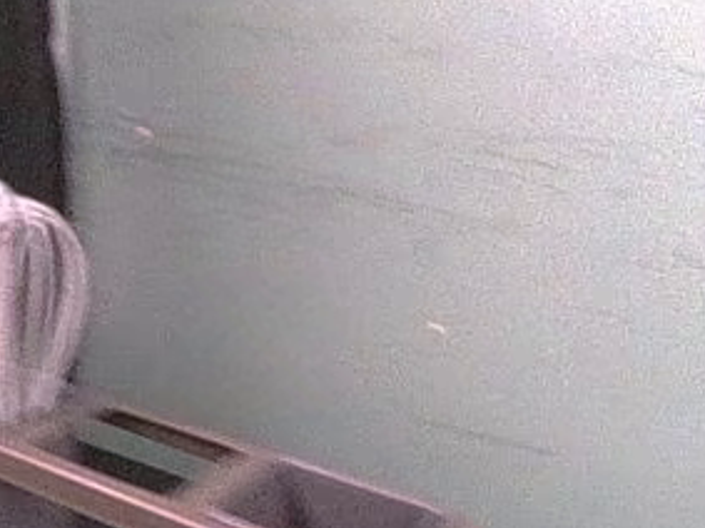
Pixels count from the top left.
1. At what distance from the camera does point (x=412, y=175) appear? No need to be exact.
0.87 metres.
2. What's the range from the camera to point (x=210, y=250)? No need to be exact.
0.97 metres.
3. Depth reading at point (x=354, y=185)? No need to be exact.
0.89 metres.
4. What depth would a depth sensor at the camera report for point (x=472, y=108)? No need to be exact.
0.83 metres.
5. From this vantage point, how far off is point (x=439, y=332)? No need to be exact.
0.89 metres.
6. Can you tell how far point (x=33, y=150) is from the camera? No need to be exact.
0.96 metres.
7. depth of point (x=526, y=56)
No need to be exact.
0.81 metres.
